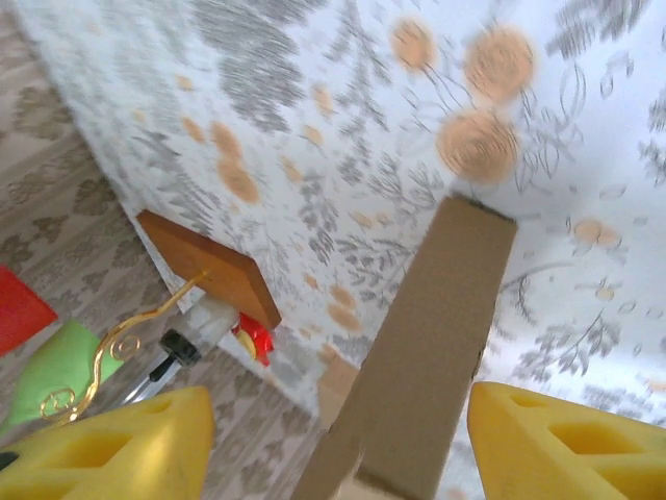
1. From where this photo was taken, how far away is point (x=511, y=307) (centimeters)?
26.0 centimeters.
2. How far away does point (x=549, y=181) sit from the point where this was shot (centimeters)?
18.6 centimeters.
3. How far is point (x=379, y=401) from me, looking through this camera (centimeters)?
15.3 centimeters.
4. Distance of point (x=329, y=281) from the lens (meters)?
0.383 meters.
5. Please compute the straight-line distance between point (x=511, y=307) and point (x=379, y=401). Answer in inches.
5.7 inches.
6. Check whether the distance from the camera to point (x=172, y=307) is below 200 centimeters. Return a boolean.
True
